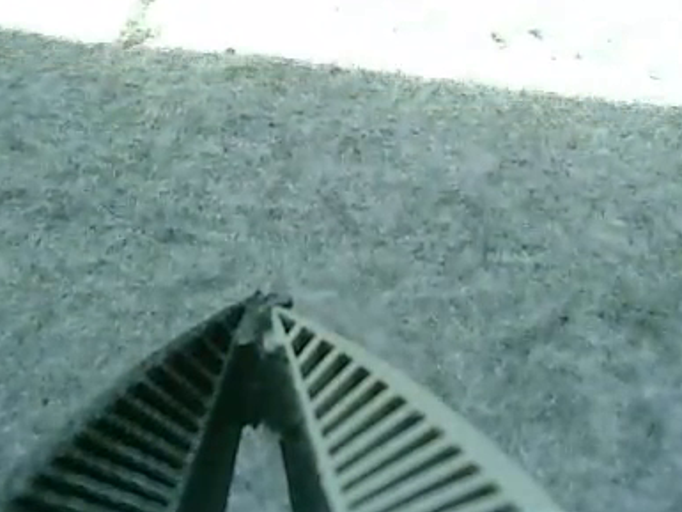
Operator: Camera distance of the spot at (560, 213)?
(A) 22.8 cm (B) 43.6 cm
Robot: (A)
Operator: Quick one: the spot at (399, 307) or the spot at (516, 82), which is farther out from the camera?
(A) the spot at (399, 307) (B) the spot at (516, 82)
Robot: (B)
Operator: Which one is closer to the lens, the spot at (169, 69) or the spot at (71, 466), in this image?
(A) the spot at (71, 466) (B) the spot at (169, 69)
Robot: (A)
